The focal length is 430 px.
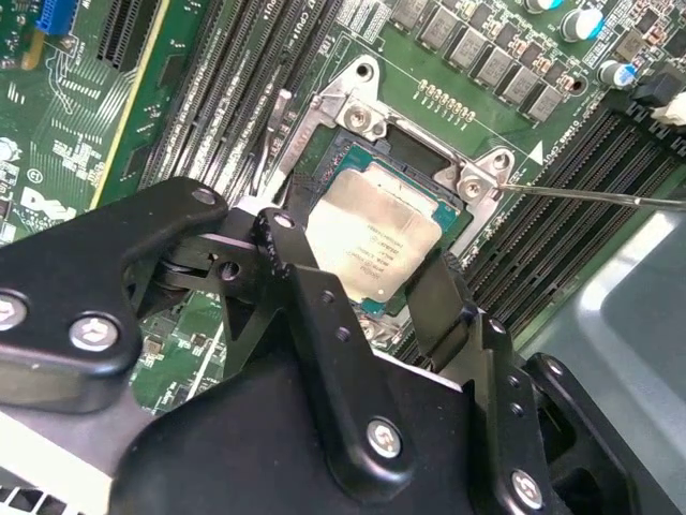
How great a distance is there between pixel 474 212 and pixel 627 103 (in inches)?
2.25

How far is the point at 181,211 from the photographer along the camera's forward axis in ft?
0.32

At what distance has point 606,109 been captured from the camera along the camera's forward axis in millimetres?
139

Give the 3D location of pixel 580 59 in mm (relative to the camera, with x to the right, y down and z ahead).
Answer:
(76, -62, 134)

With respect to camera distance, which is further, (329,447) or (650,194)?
(650,194)

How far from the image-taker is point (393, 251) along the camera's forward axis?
15.0 cm

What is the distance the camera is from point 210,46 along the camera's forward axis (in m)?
0.13

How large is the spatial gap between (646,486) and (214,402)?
8.9cm

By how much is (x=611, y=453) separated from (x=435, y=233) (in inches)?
3.14

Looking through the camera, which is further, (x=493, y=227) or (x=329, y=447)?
(x=493, y=227)

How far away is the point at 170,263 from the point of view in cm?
10.1

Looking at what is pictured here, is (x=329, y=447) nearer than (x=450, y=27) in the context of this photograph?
Yes

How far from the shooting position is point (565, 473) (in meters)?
0.09

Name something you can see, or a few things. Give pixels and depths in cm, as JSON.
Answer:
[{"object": "chip", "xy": [364, 267], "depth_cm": 15.3}]

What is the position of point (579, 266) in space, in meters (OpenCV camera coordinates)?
(0.094, 0.005, 0.167)

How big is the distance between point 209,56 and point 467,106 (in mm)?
84

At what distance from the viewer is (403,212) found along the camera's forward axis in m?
0.14

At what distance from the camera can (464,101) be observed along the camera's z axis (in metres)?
0.14
